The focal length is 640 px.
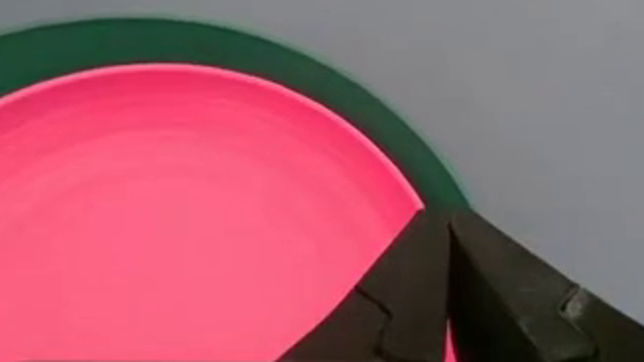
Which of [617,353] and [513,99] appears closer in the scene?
[617,353]

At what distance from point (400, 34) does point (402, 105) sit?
4.1 centimetres

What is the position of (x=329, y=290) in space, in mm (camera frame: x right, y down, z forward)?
(3, 36, 220)

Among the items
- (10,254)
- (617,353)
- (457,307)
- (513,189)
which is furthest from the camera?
(513,189)

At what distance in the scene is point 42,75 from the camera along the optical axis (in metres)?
0.241

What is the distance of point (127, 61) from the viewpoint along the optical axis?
9.67 inches

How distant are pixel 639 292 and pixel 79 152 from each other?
21.9cm

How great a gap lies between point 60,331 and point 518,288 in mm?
171

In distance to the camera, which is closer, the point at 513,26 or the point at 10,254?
the point at 10,254

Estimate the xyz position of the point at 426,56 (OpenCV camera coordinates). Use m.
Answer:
(0.050, -0.059, 0.298)

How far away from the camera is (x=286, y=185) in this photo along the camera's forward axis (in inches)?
9.11

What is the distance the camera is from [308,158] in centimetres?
23.3

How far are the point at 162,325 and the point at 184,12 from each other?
15.0 cm

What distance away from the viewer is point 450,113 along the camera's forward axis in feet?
0.933

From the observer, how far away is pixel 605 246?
26.1cm

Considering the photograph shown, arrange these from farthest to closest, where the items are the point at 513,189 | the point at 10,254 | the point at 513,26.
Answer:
the point at 513,26 → the point at 513,189 → the point at 10,254

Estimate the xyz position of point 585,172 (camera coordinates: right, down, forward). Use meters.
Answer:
(0.118, -0.004, 0.277)

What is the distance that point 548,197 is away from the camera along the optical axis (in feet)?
0.882

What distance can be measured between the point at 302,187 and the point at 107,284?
70 mm

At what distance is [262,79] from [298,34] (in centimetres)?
6.5

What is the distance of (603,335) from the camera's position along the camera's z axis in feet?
0.206

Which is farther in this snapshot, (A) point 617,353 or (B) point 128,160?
(B) point 128,160

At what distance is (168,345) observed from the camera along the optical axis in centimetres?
20.9
